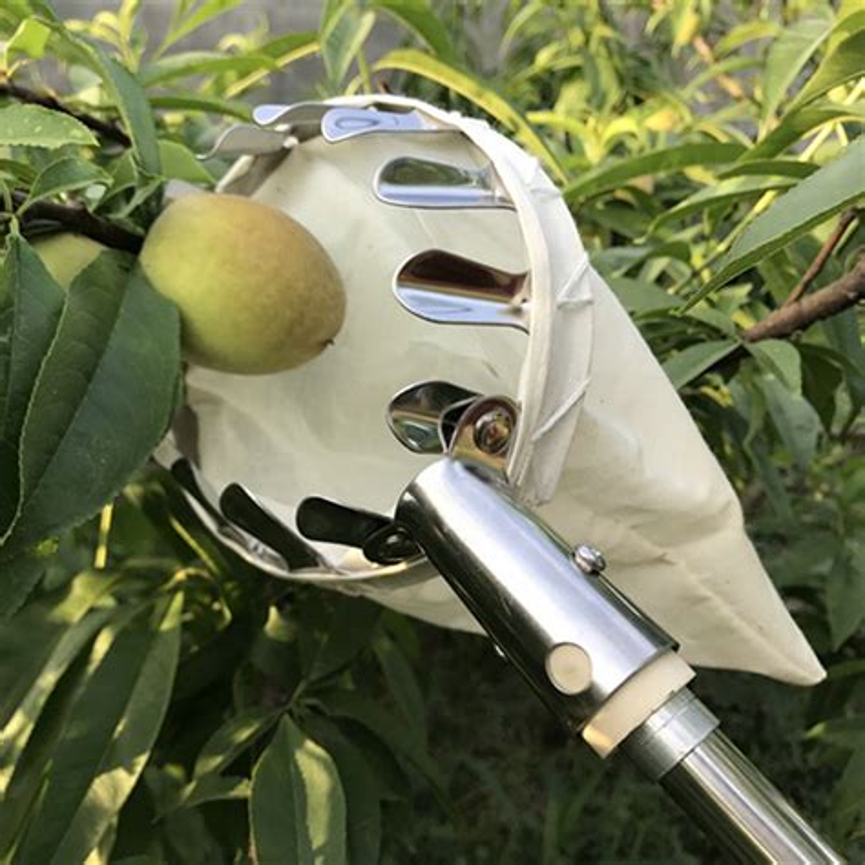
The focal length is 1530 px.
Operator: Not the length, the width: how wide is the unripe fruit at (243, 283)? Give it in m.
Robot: The unripe fruit at (243, 283) measures 0.049 m across.
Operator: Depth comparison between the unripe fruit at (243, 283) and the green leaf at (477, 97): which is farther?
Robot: Between the unripe fruit at (243, 283) and the green leaf at (477, 97), the greater distance from the camera belongs to the green leaf.
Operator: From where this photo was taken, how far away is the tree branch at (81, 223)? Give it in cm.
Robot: The z-distance from the camera to the tree branch at (81, 223) is 44.4 cm.
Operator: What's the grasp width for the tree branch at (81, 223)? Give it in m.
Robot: From the image, the width of the tree branch at (81, 223) is estimated at 0.007 m.
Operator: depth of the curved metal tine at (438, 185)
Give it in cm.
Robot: The estimated depth of the curved metal tine at (438, 185) from the camera is 43.4 cm.
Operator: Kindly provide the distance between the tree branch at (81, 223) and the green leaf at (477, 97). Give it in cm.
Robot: Taking depth into account, the tree branch at (81, 223) and the green leaf at (477, 97) are 21.6 cm apart.
